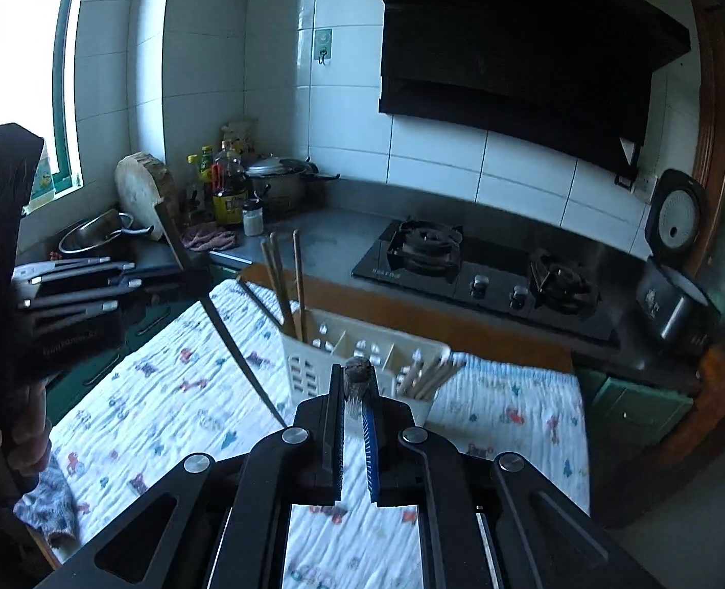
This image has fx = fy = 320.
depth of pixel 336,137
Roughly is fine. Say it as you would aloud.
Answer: one hundred eight centimetres
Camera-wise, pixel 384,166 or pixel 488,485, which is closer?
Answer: pixel 488,485
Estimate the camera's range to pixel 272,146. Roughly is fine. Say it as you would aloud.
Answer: one hundred eighteen centimetres
